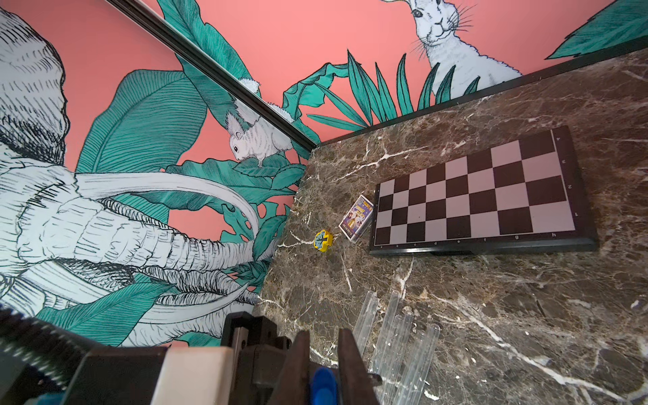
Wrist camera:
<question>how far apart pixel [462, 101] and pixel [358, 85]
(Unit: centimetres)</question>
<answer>About 22.9 centimetres</answer>
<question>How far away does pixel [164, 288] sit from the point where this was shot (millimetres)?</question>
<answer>About 610 millimetres</answer>
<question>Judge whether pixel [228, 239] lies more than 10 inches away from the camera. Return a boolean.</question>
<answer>True</answer>
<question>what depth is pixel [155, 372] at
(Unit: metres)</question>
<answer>About 0.076 metres</answer>
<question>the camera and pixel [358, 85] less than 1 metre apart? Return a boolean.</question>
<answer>True</answer>
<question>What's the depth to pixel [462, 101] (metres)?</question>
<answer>About 0.442 metres</answer>
